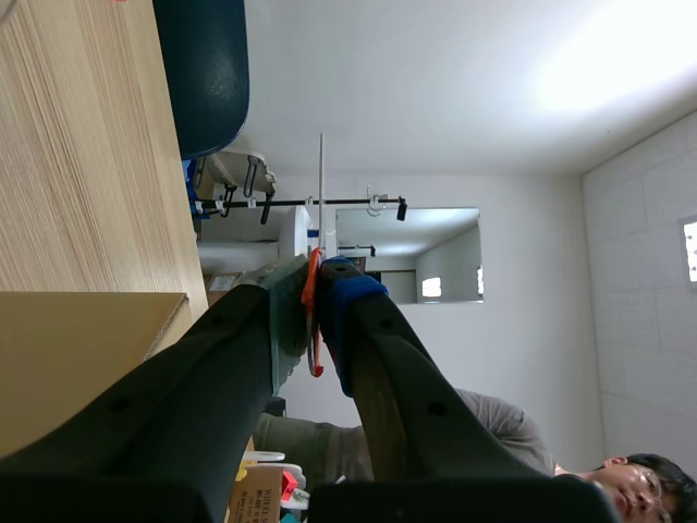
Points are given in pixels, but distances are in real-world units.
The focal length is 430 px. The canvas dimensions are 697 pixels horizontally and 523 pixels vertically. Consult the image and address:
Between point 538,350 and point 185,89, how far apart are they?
246.6 centimetres

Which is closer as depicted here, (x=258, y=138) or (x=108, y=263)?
(x=108, y=263)

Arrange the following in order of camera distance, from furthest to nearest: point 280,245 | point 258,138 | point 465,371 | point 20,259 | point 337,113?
point 465,371 → point 280,245 → point 258,138 → point 337,113 → point 20,259

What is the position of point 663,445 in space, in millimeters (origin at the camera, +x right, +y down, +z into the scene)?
(1466, 886, 1994)

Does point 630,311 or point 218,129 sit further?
point 630,311

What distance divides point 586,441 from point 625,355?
1.907ft

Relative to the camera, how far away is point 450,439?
0.06 metres

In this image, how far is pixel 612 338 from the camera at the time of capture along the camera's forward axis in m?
2.32

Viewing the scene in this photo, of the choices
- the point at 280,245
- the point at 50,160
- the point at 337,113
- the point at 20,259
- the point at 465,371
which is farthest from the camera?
the point at 465,371

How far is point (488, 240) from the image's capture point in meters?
2.53

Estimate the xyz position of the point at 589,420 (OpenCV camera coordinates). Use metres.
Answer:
(1.354, 0.932, 2.430)

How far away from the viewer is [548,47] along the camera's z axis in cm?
138.6

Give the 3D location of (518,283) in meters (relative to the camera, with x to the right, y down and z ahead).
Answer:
(0.965, 0.148, 2.506)

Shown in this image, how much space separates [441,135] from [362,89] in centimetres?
56.1

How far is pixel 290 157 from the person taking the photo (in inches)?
88.88

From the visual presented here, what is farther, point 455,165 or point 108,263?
point 455,165

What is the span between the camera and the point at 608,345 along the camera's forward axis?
236.5cm

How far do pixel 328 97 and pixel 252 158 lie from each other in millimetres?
496

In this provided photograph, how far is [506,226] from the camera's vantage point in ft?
8.32

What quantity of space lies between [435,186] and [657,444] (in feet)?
5.69

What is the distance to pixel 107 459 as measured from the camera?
0.05 meters

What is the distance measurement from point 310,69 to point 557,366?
2092 millimetres

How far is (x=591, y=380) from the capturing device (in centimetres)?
244.9
